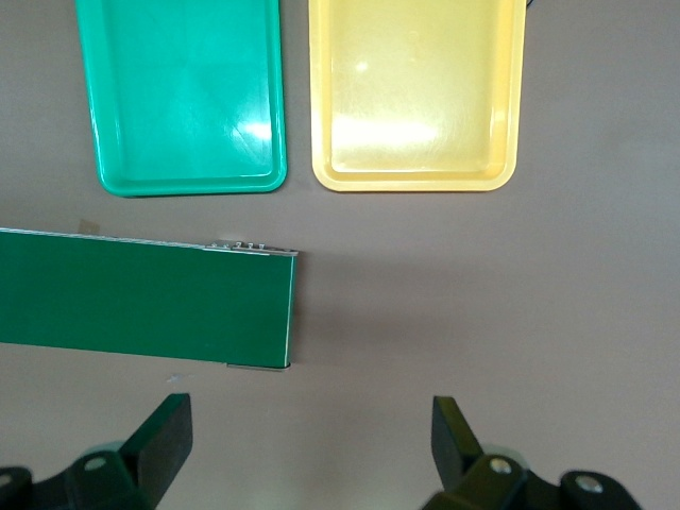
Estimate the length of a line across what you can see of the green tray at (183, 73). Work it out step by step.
Real size: about 25.0 cm
Edge pixels: (89, 98), (281, 92)
Size in the image = sqrt((281 - 89)^2 + (98 - 92)^2) = 192 px
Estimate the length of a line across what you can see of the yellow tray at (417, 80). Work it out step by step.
Real size: about 26.3 cm
Edge pixels: (311, 95), (519, 95)
Size in the image = 519 - 311 = 208 px
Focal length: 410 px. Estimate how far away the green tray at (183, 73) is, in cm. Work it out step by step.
Distance = focal length * real size / size in the image = 410 * 25.0 / 192 = 53.4 cm
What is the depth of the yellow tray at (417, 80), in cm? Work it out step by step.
Distance = focal length * real size / size in the image = 410 * 26.3 / 208 = 51.8 cm
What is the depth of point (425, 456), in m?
0.630
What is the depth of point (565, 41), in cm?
52.6
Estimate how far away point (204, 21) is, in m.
0.529
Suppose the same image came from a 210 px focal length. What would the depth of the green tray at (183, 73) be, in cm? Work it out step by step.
Distance = focal length * real size / size in the image = 210 * 25.0 / 192 = 27.3 cm
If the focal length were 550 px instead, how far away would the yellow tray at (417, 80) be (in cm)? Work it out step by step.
Distance = focal length * real size / size in the image = 550 * 26.3 / 208 = 69.5 cm
